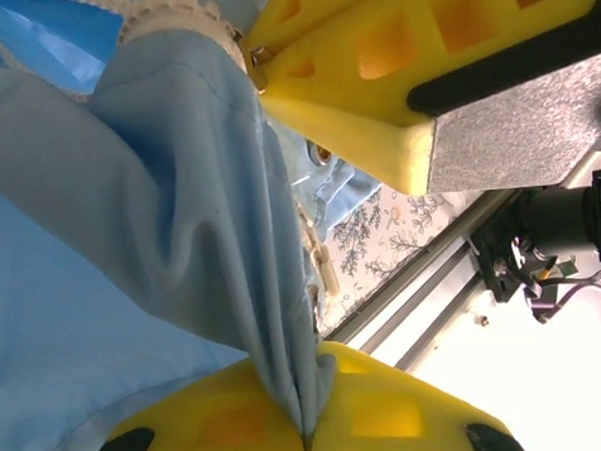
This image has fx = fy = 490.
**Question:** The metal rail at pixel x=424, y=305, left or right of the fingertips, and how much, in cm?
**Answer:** 9.0 cm to the right.

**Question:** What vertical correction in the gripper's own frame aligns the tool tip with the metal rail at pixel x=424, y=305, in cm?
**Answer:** 16.7 cm down.

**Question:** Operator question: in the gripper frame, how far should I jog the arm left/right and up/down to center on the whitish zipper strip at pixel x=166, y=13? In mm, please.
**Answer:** 24 mm to the left, then 63 mm up.

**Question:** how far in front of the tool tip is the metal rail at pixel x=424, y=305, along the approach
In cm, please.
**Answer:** 22.6 cm.

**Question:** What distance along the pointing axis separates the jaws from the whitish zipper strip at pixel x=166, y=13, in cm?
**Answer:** 1.5 cm.

